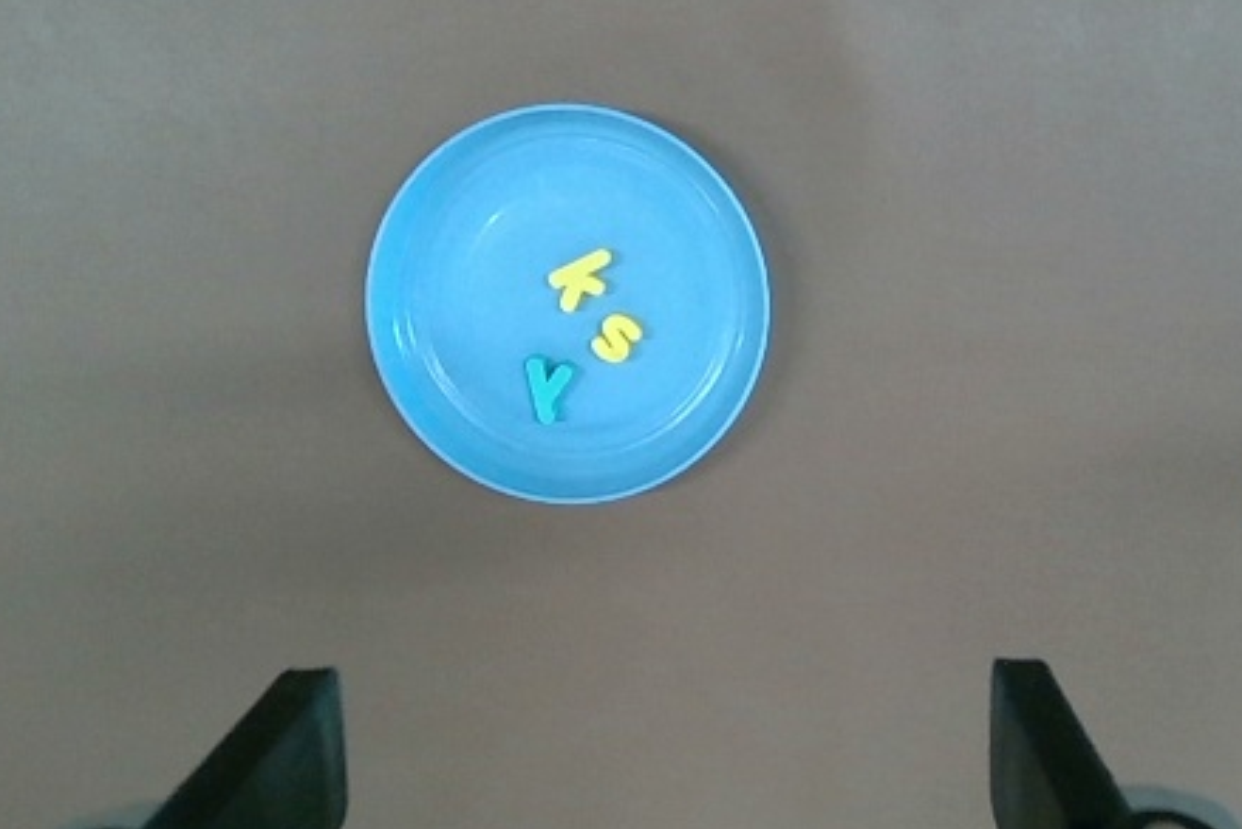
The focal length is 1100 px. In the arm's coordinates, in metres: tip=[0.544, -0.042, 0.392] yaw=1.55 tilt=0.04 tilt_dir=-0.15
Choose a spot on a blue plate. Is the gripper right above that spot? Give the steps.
Blue plate: pixel (680, 287)
Where the gripper would land: (726, 294)
Gap right in the image ≈ -0.023 m
Gap up in the image ≈ 0.004 m
Image right, in the arm's axes = (cos(yaw), sin(yaw)) = (cos(1.55), sin(1.55)) = (0.021, 1.000)
Image up, in the arm's axes = (-sin(yaw), cos(yaw)) = (-1.000, 0.021)
Move = gap right × image right + gap up × image up = -0.023 × (0.021, 1.000) + 0.004 × (-1.000, 0.021) = (-0.004, -0.023) m
New position = tip + move = (0.544, -0.042) + (-0.004, -0.023) = (0.540, -0.065) m
Distance to move = √((-0.004)² + (-0.023)²) = 0.023 m
Lined up (within 0.02 m)? 0.023 ≥ 0.02, so no
